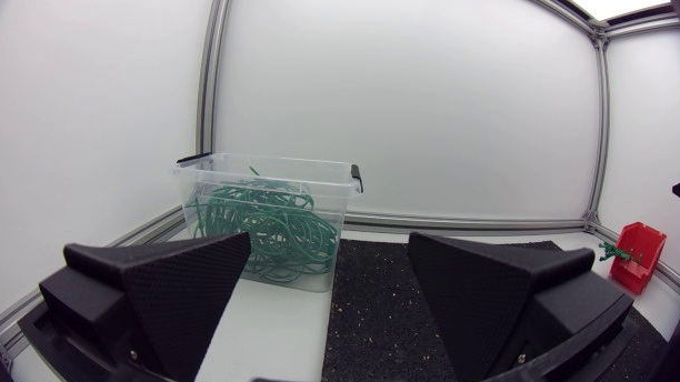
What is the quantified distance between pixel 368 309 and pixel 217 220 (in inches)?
9.70

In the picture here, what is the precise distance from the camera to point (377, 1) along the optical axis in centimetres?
51.1

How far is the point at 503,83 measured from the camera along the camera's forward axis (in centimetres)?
54.8

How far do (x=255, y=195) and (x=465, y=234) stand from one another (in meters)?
0.545

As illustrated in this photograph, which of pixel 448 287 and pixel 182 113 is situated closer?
pixel 448 287

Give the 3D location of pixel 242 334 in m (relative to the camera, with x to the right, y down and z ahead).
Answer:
(-0.114, 0.177, 0.253)

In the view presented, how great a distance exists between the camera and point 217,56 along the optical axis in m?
0.526

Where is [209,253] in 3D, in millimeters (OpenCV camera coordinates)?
(-41, 21, 70)

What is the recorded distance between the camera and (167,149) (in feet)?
1.495

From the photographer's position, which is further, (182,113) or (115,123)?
(182,113)

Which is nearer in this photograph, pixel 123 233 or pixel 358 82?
pixel 123 233

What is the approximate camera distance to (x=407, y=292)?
0.356 metres

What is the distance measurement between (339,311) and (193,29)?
2.194 feet

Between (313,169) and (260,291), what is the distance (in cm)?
24.1

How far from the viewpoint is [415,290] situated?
361 millimetres

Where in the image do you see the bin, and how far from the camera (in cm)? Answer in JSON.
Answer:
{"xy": [196, 189], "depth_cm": 32.0}

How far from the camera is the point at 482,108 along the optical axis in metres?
0.571

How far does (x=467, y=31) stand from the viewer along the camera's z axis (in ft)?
1.694
